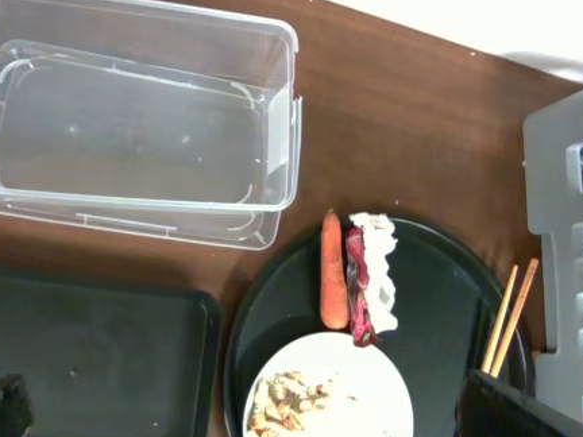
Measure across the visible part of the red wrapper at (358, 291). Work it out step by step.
True size ≈ 12.5 cm
Edge pixels: (350, 230), (365, 345)
Size in the image = √((365 − 350)² + (345 − 230)²) = 116 px
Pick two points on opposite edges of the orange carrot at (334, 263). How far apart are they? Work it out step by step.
True size ≈ 12.4 cm
Edge pixels: (334, 212), (334, 328)
Size in the image = 328 − 212 = 116 px
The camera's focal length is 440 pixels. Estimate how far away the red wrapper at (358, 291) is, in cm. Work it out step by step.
Depth = focal length × true size / size in the image = 440 × 12.5 / 116 = 47.4 cm
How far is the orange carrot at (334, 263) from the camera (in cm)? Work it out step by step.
Depth = focal length × true size / size in the image = 440 × 12.4 / 116 = 47.0 cm
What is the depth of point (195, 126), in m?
0.49
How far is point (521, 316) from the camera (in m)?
0.54
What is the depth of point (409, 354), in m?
0.50
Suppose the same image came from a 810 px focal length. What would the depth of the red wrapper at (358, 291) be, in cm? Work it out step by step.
Depth = focal length × true size / size in the image = 810 × 12.5 / 116 = 87.3 cm
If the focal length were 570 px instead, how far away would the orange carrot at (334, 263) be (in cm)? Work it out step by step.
Depth = focal length × true size / size in the image = 570 × 12.4 / 116 = 60.9 cm
